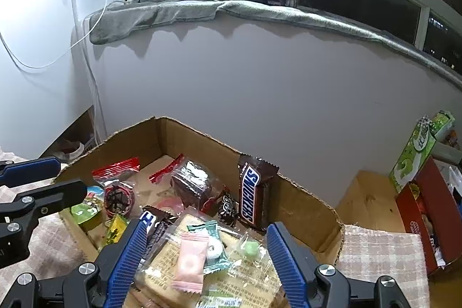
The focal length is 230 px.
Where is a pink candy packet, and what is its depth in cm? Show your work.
Position in the image: (194, 243)
Edge pixels: (177, 259), (204, 263)
Span in pixels = sqrt((204 - 177)**2 + (263 - 259)**2) = 27 px
Real span ~ 2.0 cm
Distance from the camera = focal length * real span / span in pixels = 230 * 2.0 / 27 = 17.0 cm
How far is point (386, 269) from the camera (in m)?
0.18
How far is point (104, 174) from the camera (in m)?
0.23
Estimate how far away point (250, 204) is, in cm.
21.3
